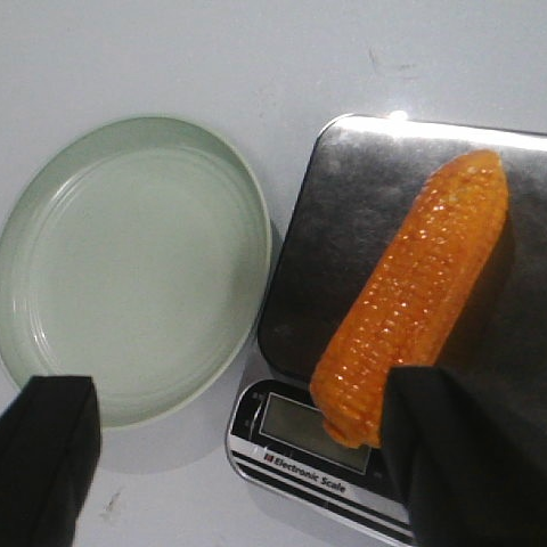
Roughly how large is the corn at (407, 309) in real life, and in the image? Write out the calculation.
True size ≈ 13.3 cm
Edges: (332, 435), (498, 159)
Apparent size = √((498 − 332)² + (435 − 159)²) = 322 px
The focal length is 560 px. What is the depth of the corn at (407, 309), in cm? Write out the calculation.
Depth = focal length × true size / apparent size = 560 × 13.3 / 322 = 23.1 cm
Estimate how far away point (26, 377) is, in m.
0.347
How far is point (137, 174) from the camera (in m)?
0.375
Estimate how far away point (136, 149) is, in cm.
37.5
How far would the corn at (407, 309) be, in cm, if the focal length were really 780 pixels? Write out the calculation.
Depth = focal length × true size / apparent size = 780 × 13.3 / 322 = 32.2 cm
